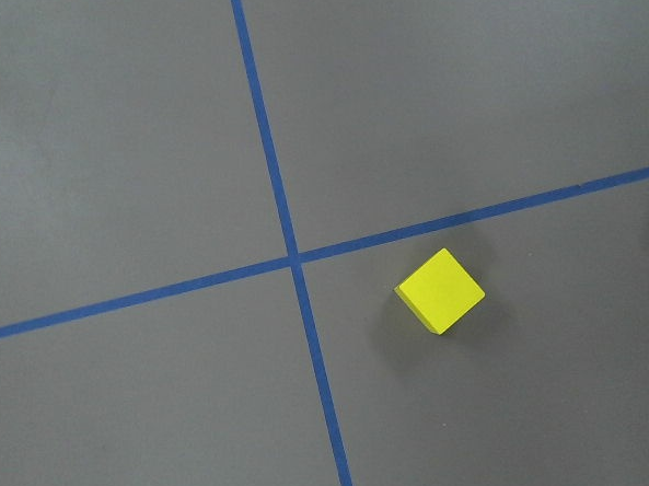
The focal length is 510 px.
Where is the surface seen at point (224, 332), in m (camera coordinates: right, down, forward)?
(-0.092, 0.082, 0.466)

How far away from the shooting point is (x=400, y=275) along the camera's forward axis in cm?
46.6

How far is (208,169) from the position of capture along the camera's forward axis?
486mm

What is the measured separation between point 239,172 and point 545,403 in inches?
13.67

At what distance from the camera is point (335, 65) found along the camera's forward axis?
1.615ft

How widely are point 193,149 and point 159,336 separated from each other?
0.180 meters

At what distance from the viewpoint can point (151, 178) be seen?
487mm

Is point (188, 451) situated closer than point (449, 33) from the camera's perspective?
Yes

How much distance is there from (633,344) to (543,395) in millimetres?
91

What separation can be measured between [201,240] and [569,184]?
0.344m

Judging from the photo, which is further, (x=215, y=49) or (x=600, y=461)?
(x=215, y=49)

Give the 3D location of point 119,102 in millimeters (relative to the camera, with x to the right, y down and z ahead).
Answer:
(-201, -138, 498)

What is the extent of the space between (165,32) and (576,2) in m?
0.398

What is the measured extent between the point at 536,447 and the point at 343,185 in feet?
0.946

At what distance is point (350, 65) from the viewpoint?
1.612 feet

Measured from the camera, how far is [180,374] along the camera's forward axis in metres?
0.463

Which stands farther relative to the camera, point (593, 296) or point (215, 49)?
point (215, 49)

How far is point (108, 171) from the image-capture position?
49.0 cm

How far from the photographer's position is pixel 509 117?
47.8 centimetres

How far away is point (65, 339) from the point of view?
47.1cm

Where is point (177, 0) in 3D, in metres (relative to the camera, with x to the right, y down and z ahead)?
(-0.146, -0.242, 0.507)
